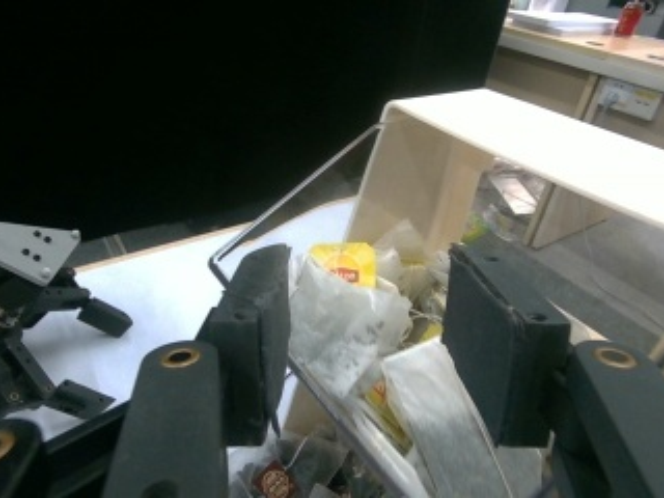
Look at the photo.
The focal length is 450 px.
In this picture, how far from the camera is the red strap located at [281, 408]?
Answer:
Not in frame.
Let me know the depth of the spot at pixel [563, 30].
Answer:
Roughly 61.2 in.
between the spot at pixel [46, 335] and the spot at pixel [310, 142] which is further from camera
Answer:
The spot at pixel [310, 142].
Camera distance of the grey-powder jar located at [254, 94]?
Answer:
Not visible.
